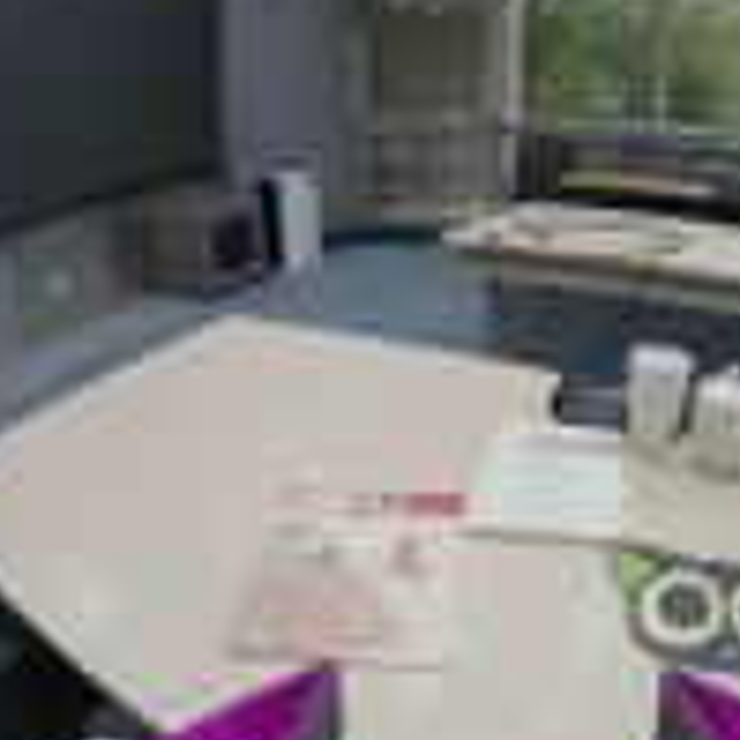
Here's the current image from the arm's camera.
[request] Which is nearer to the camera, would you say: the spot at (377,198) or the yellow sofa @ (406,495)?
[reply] yellow sofa not found
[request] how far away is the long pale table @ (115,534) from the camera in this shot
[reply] approximately 2.5 ft
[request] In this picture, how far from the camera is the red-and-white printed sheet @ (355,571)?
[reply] approximately 2.2 ft
